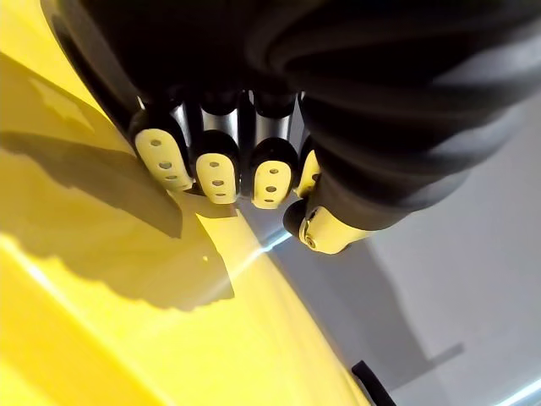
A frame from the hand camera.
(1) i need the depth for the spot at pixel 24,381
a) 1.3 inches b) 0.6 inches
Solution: a
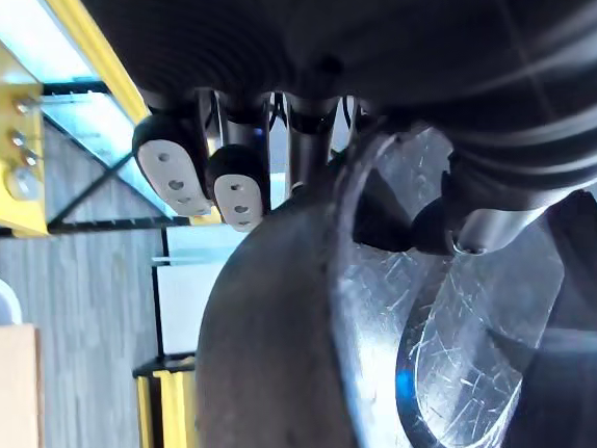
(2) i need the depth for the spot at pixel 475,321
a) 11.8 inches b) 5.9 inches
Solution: b
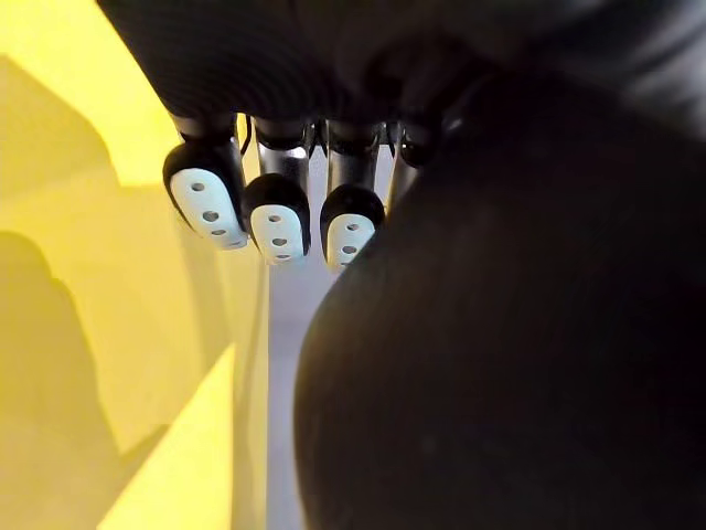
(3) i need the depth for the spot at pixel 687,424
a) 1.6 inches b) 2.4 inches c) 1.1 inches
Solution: a
